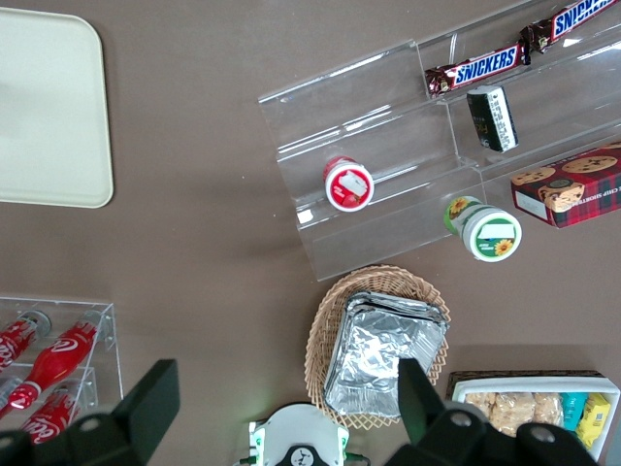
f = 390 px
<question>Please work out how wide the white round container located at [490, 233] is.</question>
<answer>4.7 cm</answer>
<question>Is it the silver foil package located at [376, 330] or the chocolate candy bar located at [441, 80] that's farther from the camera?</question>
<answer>the silver foil package</answer>
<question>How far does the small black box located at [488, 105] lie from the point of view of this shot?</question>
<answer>42.0 cm</answer>
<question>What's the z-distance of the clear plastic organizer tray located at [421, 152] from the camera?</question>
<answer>57.6 cm</answer>
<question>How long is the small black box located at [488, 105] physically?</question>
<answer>7.6 cm</answer>
